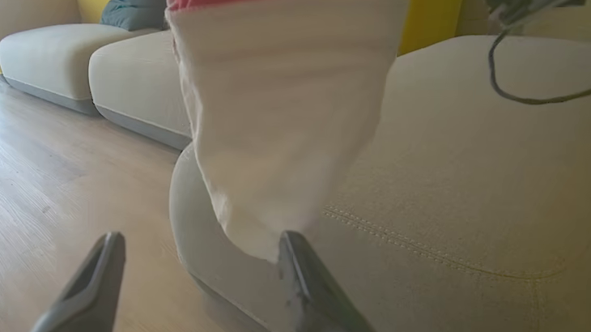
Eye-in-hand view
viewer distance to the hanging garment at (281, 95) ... 14 centimetres
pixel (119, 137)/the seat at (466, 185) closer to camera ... The seat at (466, 185)
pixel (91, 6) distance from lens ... 229 centimetres
